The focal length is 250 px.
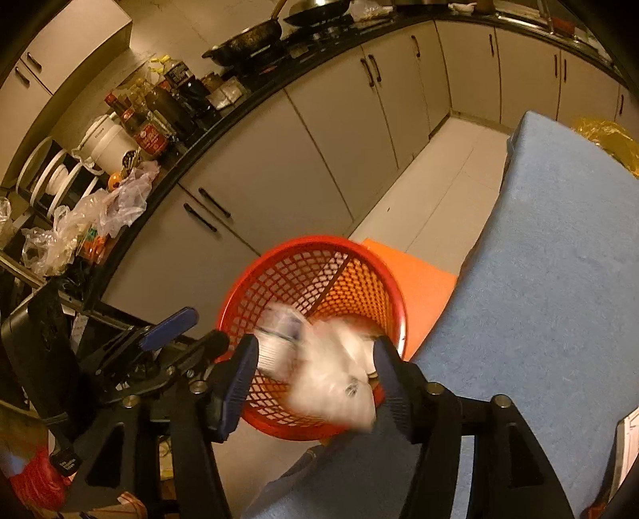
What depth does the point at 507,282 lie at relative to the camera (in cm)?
16.2

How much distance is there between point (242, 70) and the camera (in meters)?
0.62

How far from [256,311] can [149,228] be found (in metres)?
0.42

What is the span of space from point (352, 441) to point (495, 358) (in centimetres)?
12.9

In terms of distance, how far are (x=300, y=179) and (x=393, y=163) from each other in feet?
1.90

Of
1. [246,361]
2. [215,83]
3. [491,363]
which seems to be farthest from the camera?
[215,83]

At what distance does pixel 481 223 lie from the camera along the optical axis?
0.88m

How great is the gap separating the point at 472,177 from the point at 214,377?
1.34 m

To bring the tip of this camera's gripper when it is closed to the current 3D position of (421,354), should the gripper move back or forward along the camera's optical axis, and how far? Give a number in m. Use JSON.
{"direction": "forward", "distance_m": 0.042}

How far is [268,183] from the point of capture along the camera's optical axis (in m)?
0.68

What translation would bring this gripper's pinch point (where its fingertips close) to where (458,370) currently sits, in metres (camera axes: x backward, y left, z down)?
(-0.024, -0.108, 0.035)

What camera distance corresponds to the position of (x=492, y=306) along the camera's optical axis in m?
0.16

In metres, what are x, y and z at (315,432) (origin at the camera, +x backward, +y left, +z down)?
(-0.170, -0.001, 0.128)

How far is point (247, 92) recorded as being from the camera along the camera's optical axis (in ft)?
1.67

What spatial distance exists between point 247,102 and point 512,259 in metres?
0.63

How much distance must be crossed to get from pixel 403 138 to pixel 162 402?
1.28 m

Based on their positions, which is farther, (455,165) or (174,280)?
(455,165)

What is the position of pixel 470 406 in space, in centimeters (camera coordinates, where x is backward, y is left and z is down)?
(-6.3, -5.4, 4.5)

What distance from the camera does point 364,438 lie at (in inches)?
6.21

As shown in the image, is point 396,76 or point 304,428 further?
point 396,76

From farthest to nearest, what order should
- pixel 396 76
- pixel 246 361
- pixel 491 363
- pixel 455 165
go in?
pixel 455 165 > pixel 396 76 > pixel 491 363 > pixel 246 361

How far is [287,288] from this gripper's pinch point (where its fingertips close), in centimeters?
19.3

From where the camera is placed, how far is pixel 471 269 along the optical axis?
0.601ft

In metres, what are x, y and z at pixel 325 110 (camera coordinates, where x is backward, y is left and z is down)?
(-0.658, -0.035, -0.529)

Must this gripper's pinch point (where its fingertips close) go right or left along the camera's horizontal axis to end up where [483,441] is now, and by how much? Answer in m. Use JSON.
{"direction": "right", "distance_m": 0.050}

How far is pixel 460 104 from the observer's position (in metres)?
1.07
